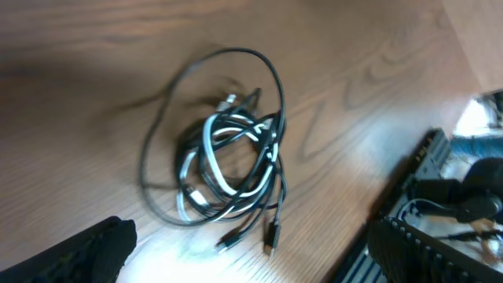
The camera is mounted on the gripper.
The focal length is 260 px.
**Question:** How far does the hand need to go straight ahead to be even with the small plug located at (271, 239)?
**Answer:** 15.1 centimeters.

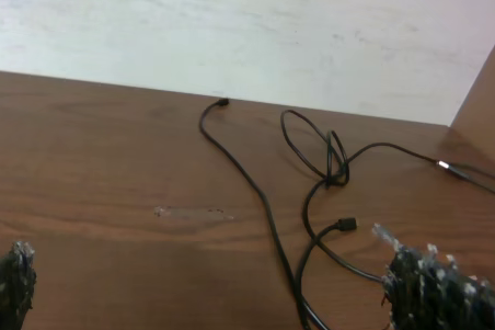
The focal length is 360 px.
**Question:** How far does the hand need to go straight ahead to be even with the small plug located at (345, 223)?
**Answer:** 24.7 centimeters.

